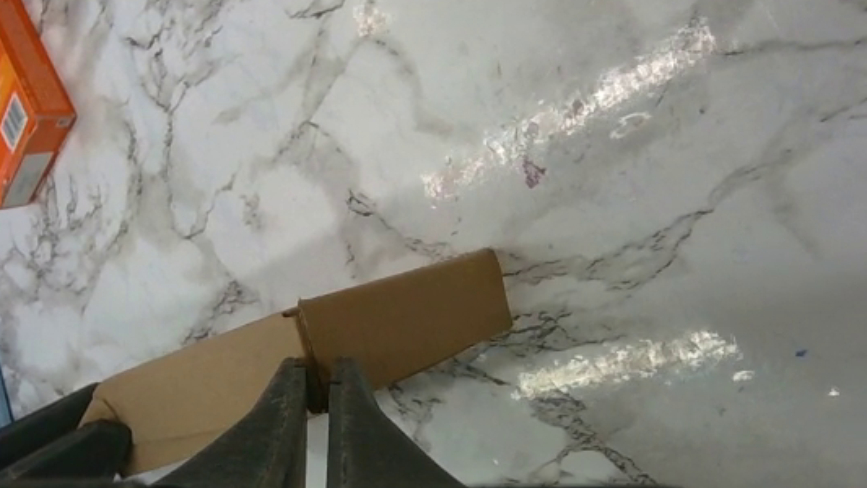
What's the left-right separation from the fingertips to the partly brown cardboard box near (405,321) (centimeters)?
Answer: Close to 2 cm to the right.
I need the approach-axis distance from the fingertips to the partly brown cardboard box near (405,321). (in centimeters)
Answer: Something like 2 cm.
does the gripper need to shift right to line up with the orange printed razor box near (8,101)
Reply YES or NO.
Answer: NO
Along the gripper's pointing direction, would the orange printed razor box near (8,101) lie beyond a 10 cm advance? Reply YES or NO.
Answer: YES
